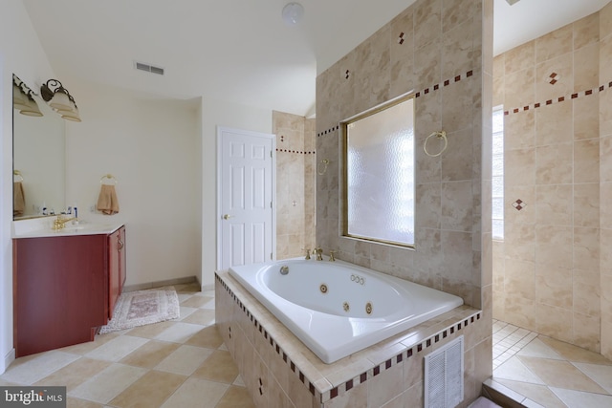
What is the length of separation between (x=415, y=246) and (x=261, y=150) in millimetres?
2369

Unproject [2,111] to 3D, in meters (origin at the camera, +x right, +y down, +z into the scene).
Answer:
(-1.85, -0.56, 1.60)

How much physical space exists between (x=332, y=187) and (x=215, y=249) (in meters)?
1.65

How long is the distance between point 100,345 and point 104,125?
231 centimetres

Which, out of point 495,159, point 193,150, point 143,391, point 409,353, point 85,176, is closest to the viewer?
point 409,353

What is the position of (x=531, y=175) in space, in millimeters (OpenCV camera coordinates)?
(1716, -219, 1998)

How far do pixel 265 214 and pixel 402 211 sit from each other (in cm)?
202

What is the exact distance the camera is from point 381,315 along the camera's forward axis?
1.63 metres

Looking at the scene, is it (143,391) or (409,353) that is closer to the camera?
(409,353)

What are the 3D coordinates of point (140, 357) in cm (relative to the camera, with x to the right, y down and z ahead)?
(-113, 105, 178)

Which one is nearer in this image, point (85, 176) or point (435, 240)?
point (435, 240)

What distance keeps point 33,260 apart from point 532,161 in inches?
144

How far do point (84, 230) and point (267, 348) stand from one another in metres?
1.84

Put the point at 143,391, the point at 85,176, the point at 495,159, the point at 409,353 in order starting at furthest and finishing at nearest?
1. the point at 85,176
2. the point at 495,159
3. the point at 143,391
4. the point at 409,353

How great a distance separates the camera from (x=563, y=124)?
72.5 inches

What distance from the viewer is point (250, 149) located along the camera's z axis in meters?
3.36

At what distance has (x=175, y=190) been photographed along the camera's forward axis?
3.34m

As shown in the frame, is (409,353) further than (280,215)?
No

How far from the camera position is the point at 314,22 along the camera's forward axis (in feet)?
7.01

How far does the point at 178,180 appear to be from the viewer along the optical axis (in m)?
3.37

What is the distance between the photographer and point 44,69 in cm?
230

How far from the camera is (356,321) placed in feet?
3.70

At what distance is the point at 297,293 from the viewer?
2133mm
